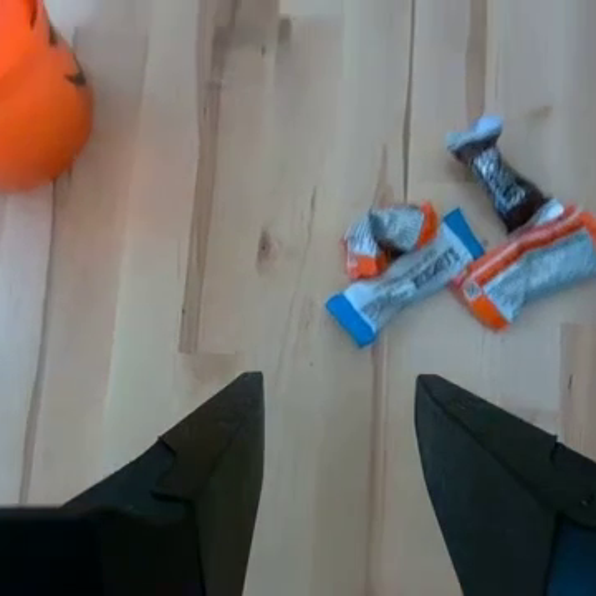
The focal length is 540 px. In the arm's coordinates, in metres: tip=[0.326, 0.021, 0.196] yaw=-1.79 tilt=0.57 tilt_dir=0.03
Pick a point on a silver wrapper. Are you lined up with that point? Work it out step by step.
Silver wrapper: at (562, 264)
Where the gripper would land: (367, 406)
Gap right in the picture ≈ 0.106 m
Gap up in the picture ≈ 0.075 m
Picture right, in the arm's axes = (cos(yaw), sin(yaw)) = (cos(-1.79), sin(-1.79)) = (-0.217, -0.976)
Picture up, in the arm's axes = (-sin(yaw), cos(yaw)) = (0.976, -0.217)
Move = gap right × picture right + gap up × picture up = 0.106 × (-0.217, -0.976) + 0.075 × (0.976, -0.217) = (0.050, -0.120) m
Target = tip + move = (0.326, 0.021) + (0.050, -0.120) = (0.376, -0.099) m
Distance to move = √(0.050² + (-0.120)²) = 0.130 m
Lined up (within 0.02 m)? 0.130 ≥ 0.02, so no
